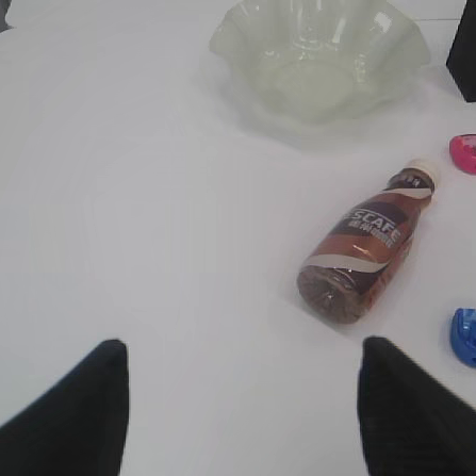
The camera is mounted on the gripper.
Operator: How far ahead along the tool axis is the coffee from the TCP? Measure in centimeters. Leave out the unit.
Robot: 23.8
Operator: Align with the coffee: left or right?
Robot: right
